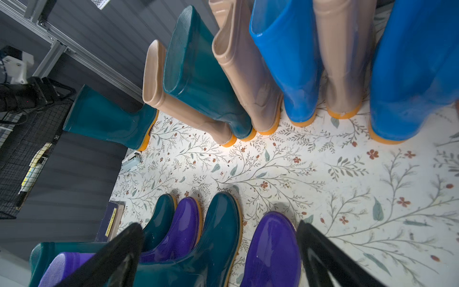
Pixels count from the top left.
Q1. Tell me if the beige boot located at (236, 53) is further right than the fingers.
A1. yep

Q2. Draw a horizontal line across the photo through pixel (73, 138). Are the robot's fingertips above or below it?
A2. below

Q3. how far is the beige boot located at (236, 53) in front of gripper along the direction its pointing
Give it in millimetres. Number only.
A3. 169

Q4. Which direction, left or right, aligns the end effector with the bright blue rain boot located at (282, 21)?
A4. right

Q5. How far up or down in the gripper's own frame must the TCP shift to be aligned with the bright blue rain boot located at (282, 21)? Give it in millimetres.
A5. up: 117

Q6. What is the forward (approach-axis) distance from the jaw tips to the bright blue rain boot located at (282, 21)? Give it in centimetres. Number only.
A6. 14.0

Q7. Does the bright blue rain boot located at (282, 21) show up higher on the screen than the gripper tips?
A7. yep

